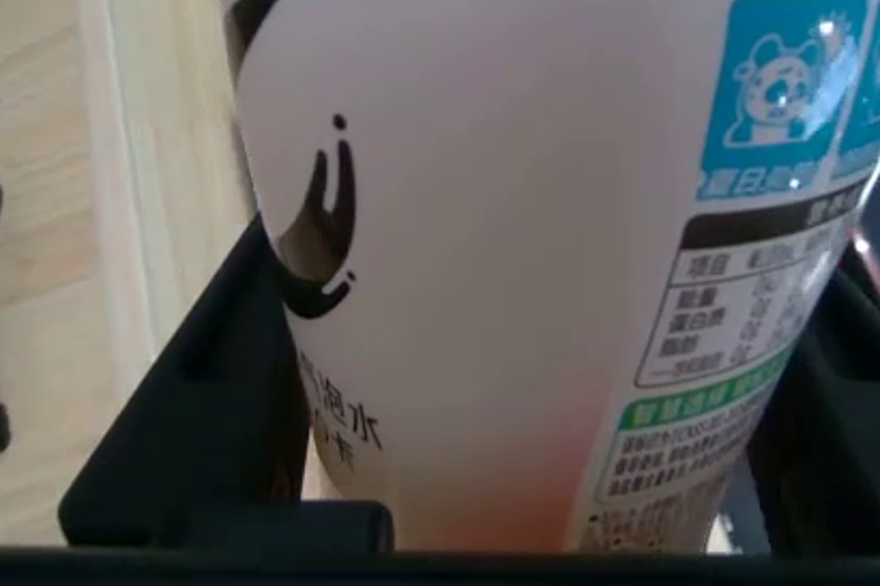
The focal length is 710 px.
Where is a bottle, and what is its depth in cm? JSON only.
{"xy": [511, 136], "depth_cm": 5.5}
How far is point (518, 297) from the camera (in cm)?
6.3
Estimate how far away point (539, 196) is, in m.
0.06
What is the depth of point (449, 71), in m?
0.05
